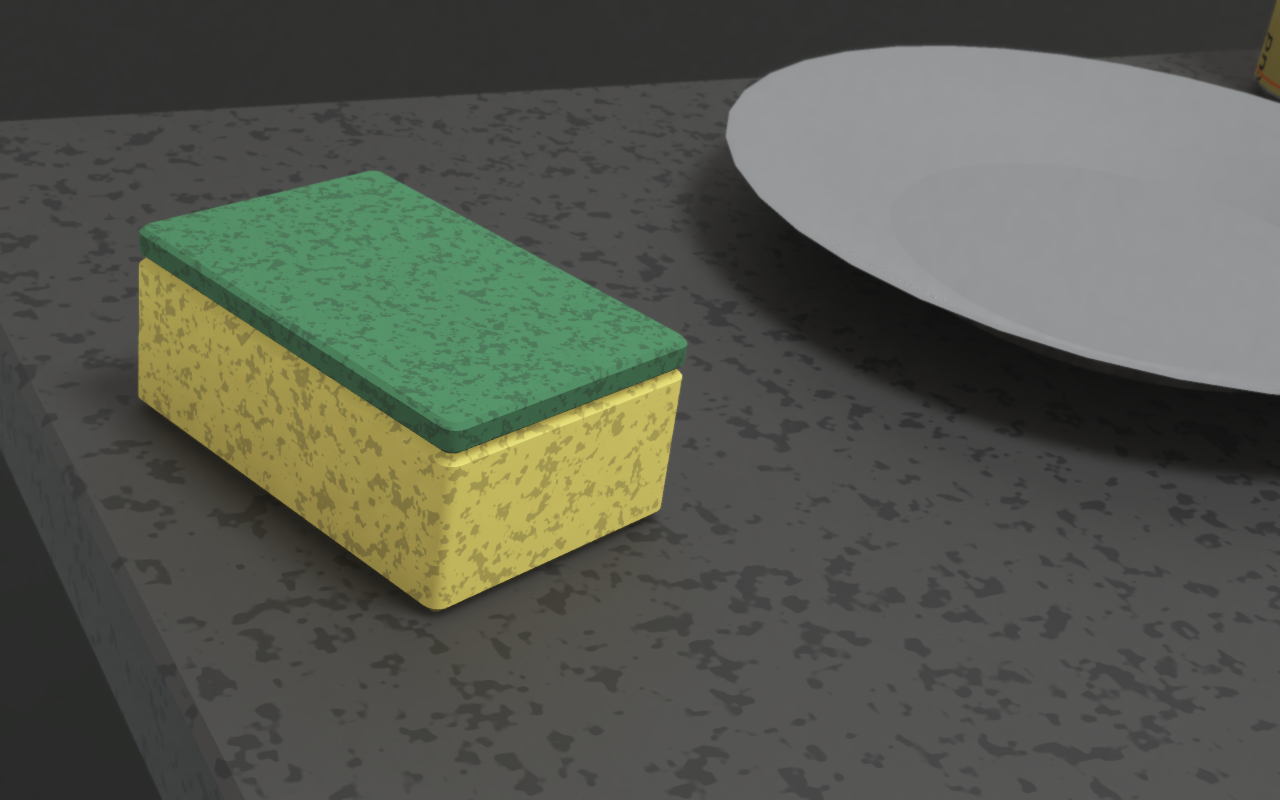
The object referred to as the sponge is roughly 10.9 cm long.
